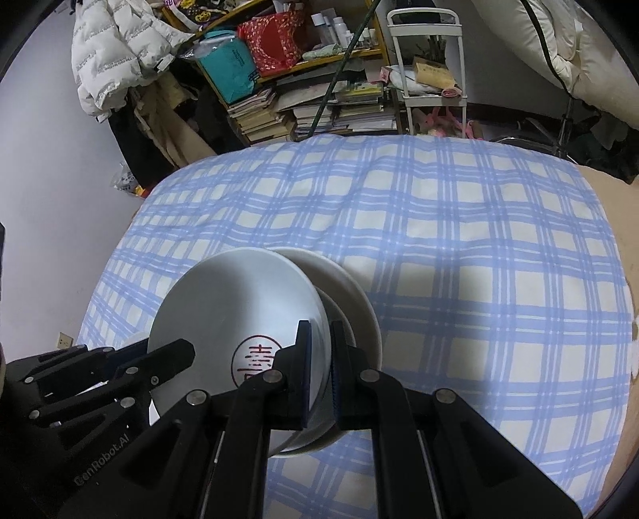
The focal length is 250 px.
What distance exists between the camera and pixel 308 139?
0.35 metres

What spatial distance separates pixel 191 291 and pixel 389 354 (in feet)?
0.47

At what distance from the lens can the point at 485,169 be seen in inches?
8.49

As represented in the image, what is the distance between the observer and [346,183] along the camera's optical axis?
26.5 cm

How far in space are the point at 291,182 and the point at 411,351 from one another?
0.24 meters

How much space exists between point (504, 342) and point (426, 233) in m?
0.11

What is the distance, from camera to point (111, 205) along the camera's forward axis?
888mm

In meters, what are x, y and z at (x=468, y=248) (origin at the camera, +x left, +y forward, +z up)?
(-0.126, 0.180, 0.014)

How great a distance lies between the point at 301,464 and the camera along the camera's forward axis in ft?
0.47

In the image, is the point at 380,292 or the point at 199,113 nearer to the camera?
the point at 380,292

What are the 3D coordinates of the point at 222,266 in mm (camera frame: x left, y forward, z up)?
(61, 147, -1)

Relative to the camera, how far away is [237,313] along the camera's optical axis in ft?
0.51

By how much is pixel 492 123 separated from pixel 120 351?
1.35 metres

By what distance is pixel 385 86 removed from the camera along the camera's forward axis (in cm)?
73.5

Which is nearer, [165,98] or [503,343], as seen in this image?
[503,343]

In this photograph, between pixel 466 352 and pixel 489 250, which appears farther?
pixel 489 250

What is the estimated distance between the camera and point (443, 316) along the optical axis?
0.16 m
